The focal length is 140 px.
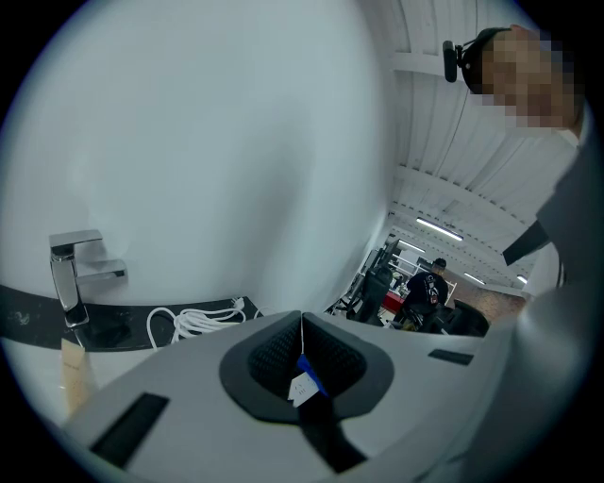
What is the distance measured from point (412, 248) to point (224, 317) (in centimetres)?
719.3

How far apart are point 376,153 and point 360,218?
0.924 m

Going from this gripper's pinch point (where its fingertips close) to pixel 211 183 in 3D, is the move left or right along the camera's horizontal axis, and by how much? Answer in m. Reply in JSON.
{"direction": "left", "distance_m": 0.301}

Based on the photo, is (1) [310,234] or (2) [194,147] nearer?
(2) [194,147]

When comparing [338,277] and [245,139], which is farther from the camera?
[338,277]

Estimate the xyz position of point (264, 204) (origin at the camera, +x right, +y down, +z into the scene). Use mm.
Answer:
(-170, -163, 602)

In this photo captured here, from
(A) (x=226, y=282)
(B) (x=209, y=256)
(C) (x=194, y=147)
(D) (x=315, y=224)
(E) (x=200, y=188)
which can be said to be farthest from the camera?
(D) (x=315, y=224)

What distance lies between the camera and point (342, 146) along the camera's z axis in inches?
34.96

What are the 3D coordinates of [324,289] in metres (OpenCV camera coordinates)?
(0.307, 0.713, 2.043)

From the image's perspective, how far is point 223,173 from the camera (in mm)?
406

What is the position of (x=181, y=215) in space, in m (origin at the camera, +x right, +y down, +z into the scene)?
(-0.371, -0.079, 0.353)

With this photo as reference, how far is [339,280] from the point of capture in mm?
2688

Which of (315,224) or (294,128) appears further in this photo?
(315,224)

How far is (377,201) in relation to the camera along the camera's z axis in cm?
253.6

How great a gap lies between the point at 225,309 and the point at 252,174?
54.7 cm

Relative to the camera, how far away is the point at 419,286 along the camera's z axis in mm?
2308

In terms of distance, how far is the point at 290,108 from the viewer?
18.36 inches

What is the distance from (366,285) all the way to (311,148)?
7.436 feet

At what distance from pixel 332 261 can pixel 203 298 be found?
4.892ft

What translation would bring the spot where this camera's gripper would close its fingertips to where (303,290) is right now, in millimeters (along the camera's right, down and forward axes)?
(-9, 440, 1281)

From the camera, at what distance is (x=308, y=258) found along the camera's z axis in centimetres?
117.2

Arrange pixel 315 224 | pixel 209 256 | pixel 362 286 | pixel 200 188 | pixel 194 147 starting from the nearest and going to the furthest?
pixel 194 147 < pixel 200 188 < pixel 209 256 < pixel 315 224 < pixel 362 286

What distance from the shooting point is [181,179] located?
31.4cm

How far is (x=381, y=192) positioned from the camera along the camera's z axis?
2549 mm

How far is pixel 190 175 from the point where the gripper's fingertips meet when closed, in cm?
47.1

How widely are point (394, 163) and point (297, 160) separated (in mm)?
3160

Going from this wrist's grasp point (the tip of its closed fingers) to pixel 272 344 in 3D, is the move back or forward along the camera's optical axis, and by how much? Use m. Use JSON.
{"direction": "back", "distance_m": 0.045}
